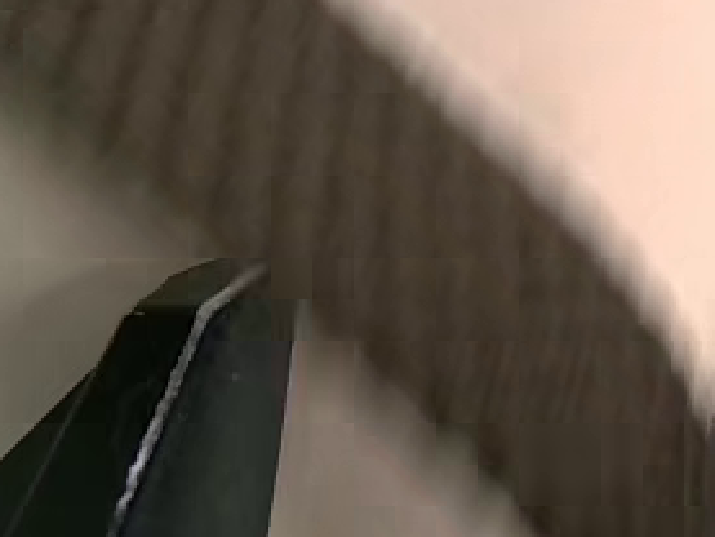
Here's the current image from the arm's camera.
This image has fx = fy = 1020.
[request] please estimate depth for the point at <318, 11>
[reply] 8.2 centimeters.
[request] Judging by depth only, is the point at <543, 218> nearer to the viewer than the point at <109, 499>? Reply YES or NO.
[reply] NO.
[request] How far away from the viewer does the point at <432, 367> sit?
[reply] 8.5 centimeters.
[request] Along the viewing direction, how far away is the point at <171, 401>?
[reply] 7.1 centimeters.
